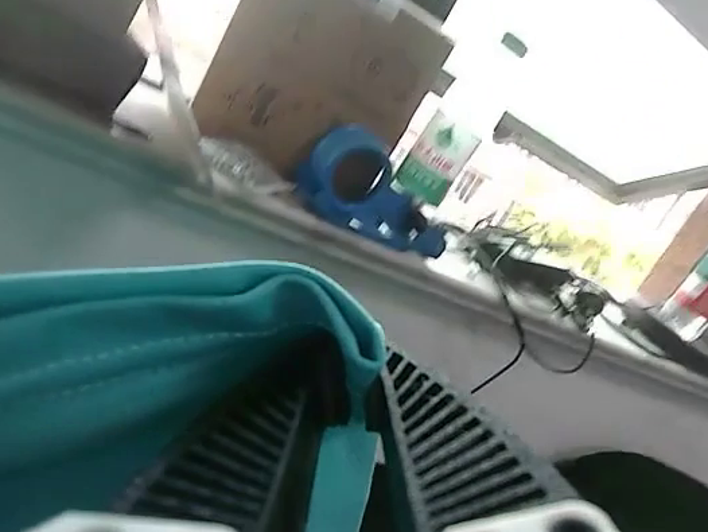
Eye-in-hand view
Distance from camera: which is greater, the cardboard box near x=311, y=55 or the spot at x=657, y=427?
[A] the spot at x=657, y=427
[B] the cardboard box near x=311, y=55
Answer: A
Is it the spot at x=700, y=319 or the spot at x=4, y=177 that's closer to the camera?
[A] the spot at x=700, y=319
[B] the spot at x=4, y=177
Answer: B
What's the z-distance of the spot at x=684, y=458 from the camera?
[A] 52.7 cm
[B] 105.8 cm
[C] 212.4 cm
[D] 426.5 cm
Answer: B
depth from camera for the spot at x=588, y=70
[A] 140.3 cm
[B] 281.1 cm
Answer: A
Which is the more faraway one, the spot at x=603, y=233 or the spot at x=668, y=426?
[A] the spot at x=603, y=233
[B] the spot at x=668, y=426
Answer: A
how far away is the spot at x=700, y=319 from the cardboard box near x=311, y=55
[A] 536.8 cm
[B] 93.3 cm
[C] 299.5 cm
[D] 167.1 cm
Answer: B
